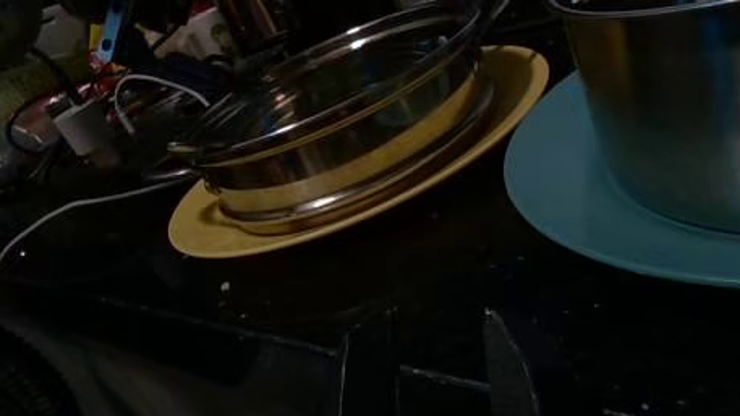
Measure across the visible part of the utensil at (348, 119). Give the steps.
Actual size: about 13.6 cm
Endpoints: (216, 190), (479, 50)
Size in the image = sqrt((479 - 216)^2 + (190 - 50)^2) = 298 px
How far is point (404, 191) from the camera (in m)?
0.28
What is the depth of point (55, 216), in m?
0.50
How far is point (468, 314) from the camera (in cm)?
20.7
